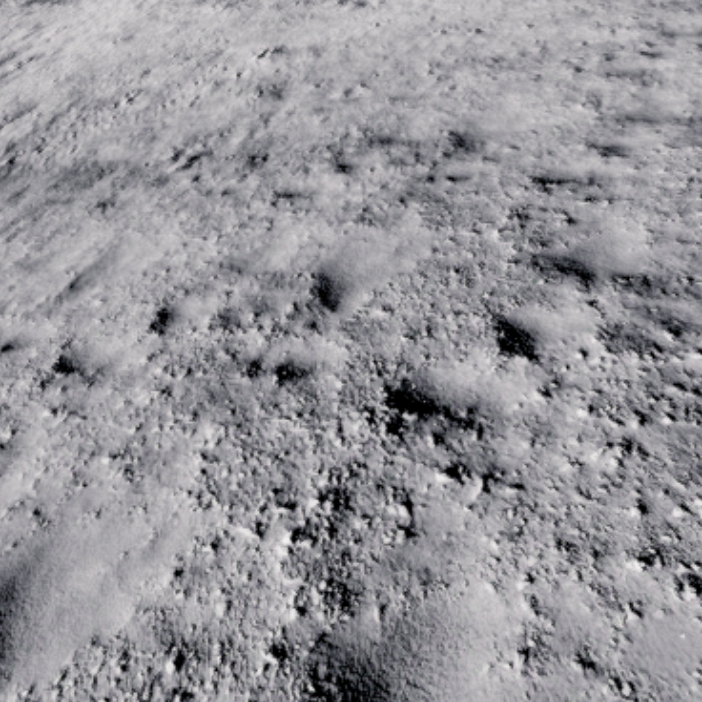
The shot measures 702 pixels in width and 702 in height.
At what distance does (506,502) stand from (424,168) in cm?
634

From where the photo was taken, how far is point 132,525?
450 centimetres

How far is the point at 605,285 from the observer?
5098 mm

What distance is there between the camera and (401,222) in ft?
24.5

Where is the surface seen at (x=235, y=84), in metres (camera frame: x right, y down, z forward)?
(-2.89, -7.00, 16.92)

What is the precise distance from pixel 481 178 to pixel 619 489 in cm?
552

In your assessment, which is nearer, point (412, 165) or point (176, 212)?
point (412, 165)

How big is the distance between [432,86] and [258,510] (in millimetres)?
10369

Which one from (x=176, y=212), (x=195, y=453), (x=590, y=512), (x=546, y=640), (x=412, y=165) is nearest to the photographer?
(x=546, y=640)

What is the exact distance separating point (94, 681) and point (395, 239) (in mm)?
5104

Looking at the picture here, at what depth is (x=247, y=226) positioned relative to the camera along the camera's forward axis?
8.92 meters

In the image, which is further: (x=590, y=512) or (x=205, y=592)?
(x=205, y=592)

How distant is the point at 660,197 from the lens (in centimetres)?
609

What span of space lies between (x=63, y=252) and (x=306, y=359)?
20.6 feet

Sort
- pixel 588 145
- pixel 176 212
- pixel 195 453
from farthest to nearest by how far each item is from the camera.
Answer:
pixel 176 212
pixel 588 145
pixel 195 453

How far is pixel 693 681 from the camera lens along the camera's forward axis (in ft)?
7.91

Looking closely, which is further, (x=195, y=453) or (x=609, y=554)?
(x=195, y=453)

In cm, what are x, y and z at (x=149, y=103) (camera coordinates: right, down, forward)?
(-534, -677, 1801)

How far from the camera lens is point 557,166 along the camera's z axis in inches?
297

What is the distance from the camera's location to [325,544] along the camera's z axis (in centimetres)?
377

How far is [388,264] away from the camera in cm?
666

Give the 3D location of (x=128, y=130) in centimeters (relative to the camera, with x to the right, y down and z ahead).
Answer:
(-531, -542, 1626)

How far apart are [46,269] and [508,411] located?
315 inches
